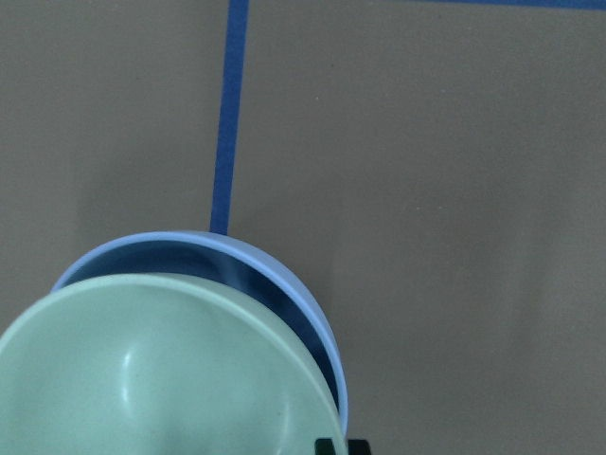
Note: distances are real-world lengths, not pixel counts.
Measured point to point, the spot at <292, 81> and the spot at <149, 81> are 3.0 in apart.
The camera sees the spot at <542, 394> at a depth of 7.9 in.
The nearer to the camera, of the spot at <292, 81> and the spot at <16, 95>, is the spot at <292, 81>.
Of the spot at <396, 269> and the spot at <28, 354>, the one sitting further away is the spot at <396, 269>.
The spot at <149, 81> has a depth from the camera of 8.8 in.
